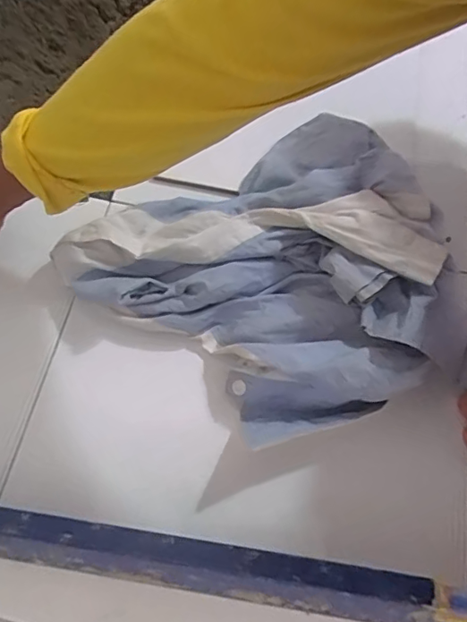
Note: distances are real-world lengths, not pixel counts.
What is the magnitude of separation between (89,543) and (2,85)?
0.55 metres

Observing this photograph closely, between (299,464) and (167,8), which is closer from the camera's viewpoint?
(167,8)

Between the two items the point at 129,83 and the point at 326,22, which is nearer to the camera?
the point at 326,22

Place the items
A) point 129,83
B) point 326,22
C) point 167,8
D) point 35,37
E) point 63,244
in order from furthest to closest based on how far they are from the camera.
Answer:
point 35,37, point 63,244, point 129,83, point 167,8, point 326,22

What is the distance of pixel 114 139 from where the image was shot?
35.9cm

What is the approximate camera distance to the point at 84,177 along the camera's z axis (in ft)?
1.32

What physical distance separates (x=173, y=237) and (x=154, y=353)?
116 millimetres

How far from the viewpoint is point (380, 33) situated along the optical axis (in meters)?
0.26

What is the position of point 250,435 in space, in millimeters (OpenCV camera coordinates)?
(14, 111, 476)

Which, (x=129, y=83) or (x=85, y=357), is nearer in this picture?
(x=129, y=83)

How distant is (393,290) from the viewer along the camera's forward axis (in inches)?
18.49

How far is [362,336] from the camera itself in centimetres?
47.7

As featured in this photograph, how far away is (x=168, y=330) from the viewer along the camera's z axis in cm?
50.9

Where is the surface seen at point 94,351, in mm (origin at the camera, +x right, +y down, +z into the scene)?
(-137, 39, 503)

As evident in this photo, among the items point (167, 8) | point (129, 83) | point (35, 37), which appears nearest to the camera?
point (167, 8)

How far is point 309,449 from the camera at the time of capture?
1.583 ft

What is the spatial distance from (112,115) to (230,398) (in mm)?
271

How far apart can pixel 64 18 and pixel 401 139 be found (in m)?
0.50

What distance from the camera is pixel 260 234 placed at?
19.59 inches

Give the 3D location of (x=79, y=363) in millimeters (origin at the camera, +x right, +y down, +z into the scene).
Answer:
(-150, 50, 498)

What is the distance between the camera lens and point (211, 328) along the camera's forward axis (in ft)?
1.67

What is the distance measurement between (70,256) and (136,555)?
0.885ft

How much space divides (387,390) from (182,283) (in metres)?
0.20
